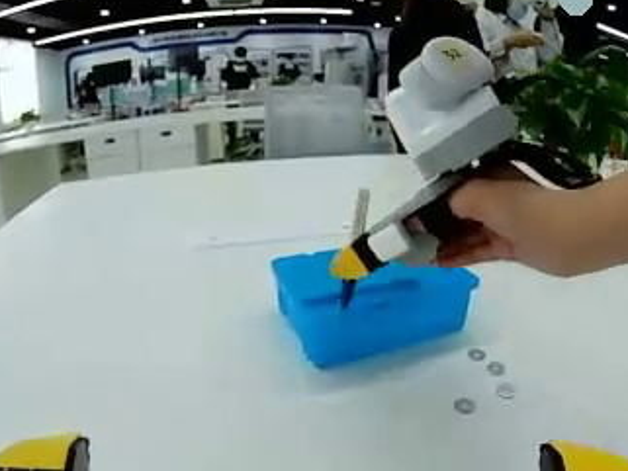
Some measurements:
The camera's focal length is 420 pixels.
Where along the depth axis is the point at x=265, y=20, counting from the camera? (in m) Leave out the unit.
4.960
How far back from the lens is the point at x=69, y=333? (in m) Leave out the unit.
0.368
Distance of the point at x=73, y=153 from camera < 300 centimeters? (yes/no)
No
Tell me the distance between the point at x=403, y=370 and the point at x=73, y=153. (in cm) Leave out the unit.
446.9
